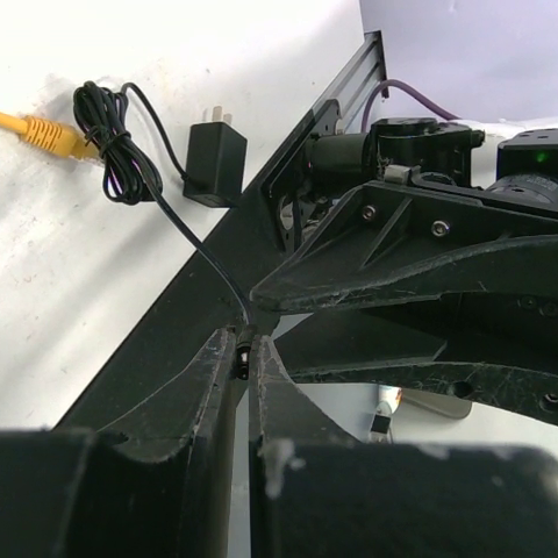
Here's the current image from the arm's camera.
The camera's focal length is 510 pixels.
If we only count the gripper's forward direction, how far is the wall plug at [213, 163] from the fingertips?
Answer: 0.179 m.
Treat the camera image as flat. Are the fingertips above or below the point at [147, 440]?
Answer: Above.
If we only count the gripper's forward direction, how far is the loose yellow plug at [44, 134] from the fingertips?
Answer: 0.112 m.
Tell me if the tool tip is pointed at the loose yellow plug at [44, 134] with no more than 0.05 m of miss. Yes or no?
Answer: No.
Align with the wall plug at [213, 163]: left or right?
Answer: Left.
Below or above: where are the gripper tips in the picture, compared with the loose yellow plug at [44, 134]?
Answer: Below.
